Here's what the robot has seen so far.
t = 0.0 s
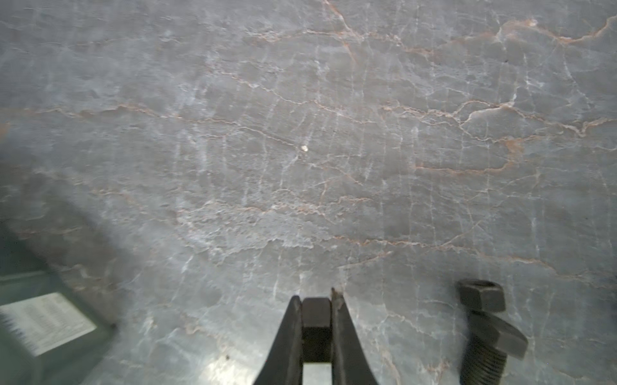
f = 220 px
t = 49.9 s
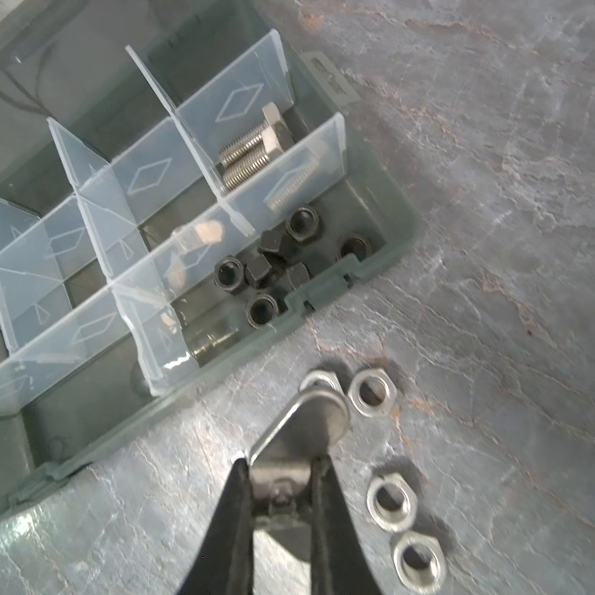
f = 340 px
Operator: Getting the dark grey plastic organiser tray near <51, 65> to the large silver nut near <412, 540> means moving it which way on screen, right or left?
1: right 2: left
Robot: 1
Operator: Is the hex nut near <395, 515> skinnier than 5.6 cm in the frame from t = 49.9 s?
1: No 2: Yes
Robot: 2
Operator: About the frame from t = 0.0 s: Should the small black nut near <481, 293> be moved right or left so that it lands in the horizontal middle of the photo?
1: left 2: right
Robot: 1
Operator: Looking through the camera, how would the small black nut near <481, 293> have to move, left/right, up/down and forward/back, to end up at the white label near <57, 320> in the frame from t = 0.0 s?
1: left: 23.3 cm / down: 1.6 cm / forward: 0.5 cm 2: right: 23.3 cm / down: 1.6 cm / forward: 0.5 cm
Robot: 1
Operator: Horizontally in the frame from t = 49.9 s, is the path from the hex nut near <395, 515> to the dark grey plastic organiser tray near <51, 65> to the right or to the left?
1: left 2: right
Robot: 1
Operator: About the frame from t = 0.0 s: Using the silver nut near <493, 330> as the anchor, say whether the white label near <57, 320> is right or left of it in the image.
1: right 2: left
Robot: 2
